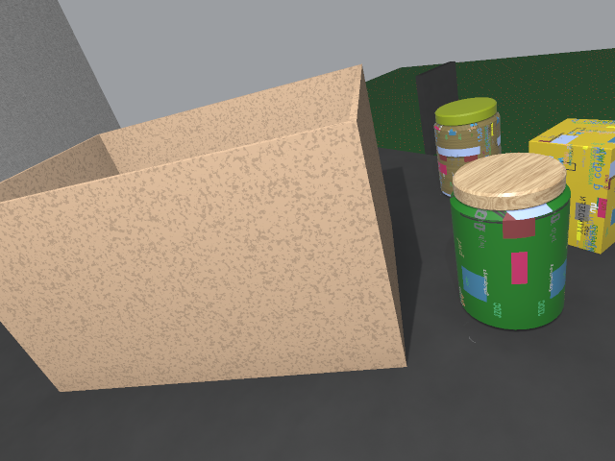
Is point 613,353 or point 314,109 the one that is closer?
point 613,353

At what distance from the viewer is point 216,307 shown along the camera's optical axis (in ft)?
1.097

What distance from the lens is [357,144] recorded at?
246 millimetres

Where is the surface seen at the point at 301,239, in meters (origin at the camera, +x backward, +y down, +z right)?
(-0.288, 0.007, -0.005)

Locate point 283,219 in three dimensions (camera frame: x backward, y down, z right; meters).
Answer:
(-0.281, -0.008, -0.017)

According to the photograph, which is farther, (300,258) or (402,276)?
(402,276)

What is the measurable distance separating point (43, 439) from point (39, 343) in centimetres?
9.2

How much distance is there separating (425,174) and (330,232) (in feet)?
1.469

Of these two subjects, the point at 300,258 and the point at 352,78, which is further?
the point at 352,78

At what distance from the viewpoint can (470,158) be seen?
52.3cm

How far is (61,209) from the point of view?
303 mm

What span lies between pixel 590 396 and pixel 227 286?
28.2cm

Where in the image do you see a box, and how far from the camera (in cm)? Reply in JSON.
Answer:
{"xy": [585, 178], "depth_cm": 37.3}

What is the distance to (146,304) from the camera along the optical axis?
344mm

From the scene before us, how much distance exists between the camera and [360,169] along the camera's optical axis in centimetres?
25.4

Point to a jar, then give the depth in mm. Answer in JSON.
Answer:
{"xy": [511, 238], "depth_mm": 293}

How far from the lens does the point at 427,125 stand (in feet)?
8.417

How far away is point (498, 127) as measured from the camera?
51.5 cm

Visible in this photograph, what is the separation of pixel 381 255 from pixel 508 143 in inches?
103.09
